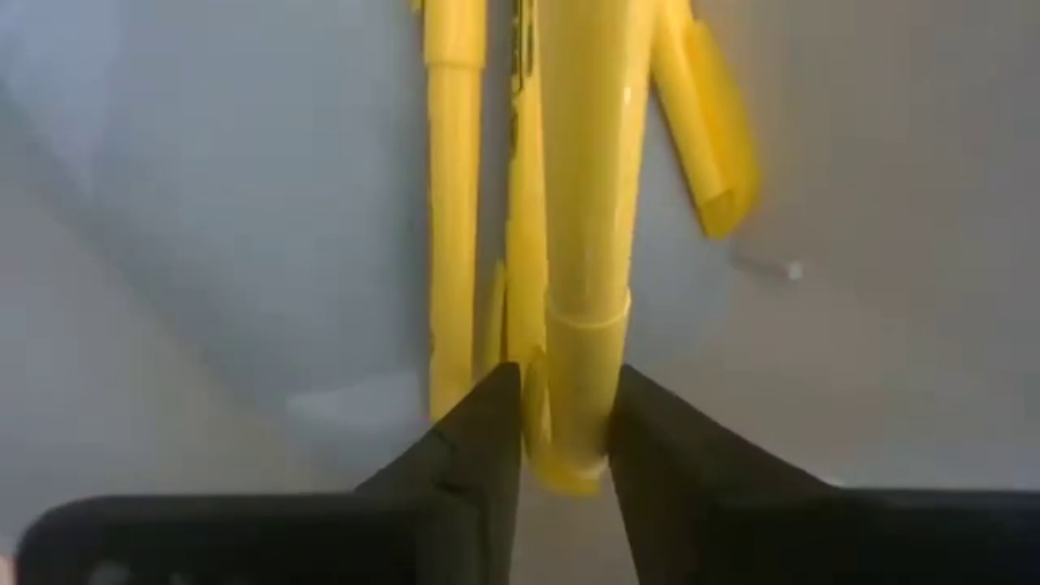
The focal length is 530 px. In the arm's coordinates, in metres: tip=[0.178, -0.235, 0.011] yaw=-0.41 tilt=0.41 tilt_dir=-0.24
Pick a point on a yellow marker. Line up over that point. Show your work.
Yellow marker: at (589, 163)
Where the gripper would land: (535, 356)
Offset right in the image ≈ -0.015 m, ignoring height (the point only appears right of the landing spot because of the viewpoint)
Offset up in the image ≈ 0.046 m
Image right, in the arm's axes = (cos(yaw), sin(yaw)) = (cos(-0.41), sin(-0.41)) = (0.917, -0.399)
Image up, in the arm's axes = (-sin(yaw), cos(yaw)) = (0.399, 0.917)
Move = offset right × image right + offset up × image up = -0.015 × (0.917, -0.399) + 0.046 × (0.399, 0.917) = (0.005, 0.048) m
Goal = tip + move = (0.178, -0.235) + (0.005, 0.048) = (0.183, -0.187) m
Distance to move = √(0.005² + 0.048²) = 0.048 m
Lined up before moving (within 0.02 m)? 0.048 ≥ 0.02, so no
